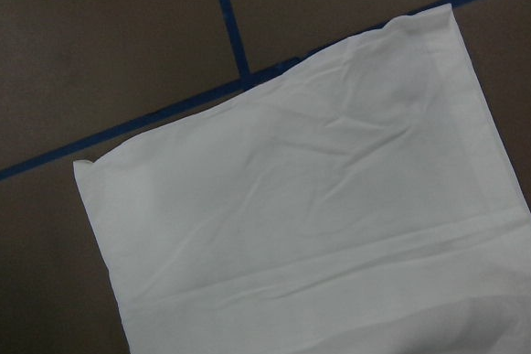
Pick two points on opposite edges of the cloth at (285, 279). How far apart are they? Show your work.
Actual size ≈ 34.8 cm
Edges: (130, 345), (516, 182)
Size in pixels = √((516 − 130)² + (345 − 182)²) = 419 px
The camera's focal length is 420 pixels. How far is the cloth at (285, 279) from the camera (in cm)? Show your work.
Depth = focal length × actual size ÷ size in pixels = 420 × 34.8 ÷ 419 = 34.9 cm
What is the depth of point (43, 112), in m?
0.42
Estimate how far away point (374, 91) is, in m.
0.33
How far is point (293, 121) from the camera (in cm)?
34.6
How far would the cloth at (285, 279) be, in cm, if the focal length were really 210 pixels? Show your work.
Depth = focal length × actual size ÷ size in pixels = 210 × 34.8 ÷ 419 = 17.4 cm
